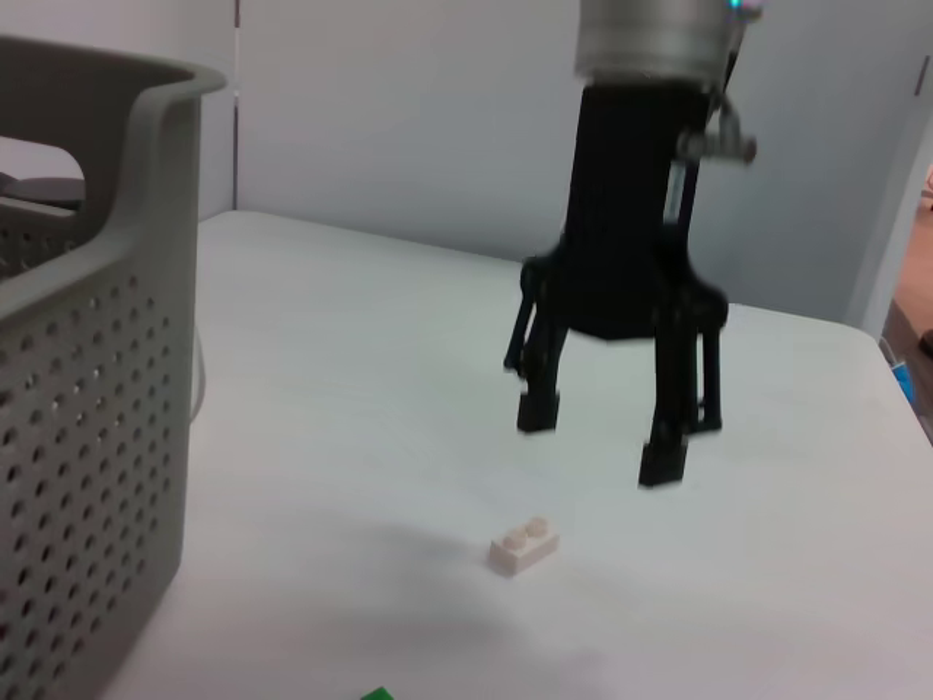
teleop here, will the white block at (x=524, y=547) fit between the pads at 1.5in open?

Yes.

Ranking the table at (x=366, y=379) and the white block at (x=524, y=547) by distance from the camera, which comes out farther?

The table.

